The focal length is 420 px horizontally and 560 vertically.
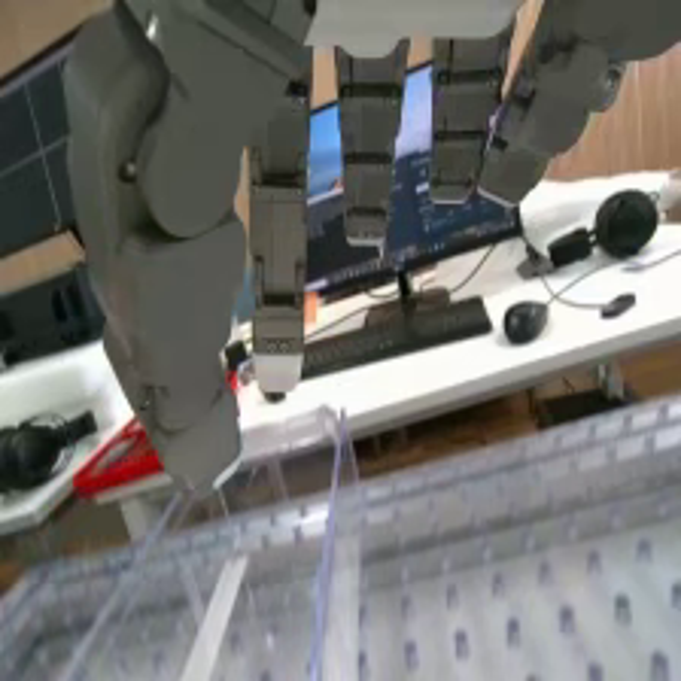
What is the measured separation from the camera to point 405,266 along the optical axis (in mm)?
933

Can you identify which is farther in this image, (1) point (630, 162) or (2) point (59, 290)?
(1) point (630, 162)

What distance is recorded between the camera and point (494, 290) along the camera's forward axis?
923mm

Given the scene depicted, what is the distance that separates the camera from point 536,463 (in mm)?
290

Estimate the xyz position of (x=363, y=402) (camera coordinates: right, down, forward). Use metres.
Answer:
(0.028, 0.073, 0.634)

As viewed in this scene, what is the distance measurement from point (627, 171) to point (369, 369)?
7.679 feet

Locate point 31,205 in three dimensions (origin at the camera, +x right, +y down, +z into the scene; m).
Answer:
(-0.833, -0.268, 1.098)

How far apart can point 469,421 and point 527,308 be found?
4.447 feet

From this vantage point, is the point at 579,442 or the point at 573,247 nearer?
the point at 579,442

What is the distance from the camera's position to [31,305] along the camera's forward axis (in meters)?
0.987

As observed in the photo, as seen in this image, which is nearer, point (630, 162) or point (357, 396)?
point (357, 396)

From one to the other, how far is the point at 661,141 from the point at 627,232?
2042 millimetres

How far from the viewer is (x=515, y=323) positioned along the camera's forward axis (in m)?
0.644

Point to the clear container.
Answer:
(335, 524)

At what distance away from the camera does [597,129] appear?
228.1cm

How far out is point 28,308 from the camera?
992mm

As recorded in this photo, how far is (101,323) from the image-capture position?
0.957m

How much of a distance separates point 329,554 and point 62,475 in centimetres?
76.3
